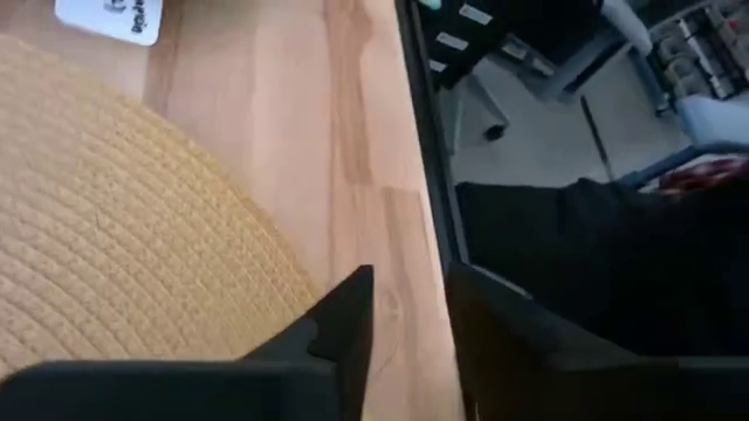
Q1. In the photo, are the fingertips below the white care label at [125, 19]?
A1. yes

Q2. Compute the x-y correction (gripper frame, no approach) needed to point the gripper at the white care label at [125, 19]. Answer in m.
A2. 0.109 meters to the left, then 0.077 meters up

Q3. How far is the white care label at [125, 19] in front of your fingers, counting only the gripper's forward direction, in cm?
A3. 6.8 centimeters

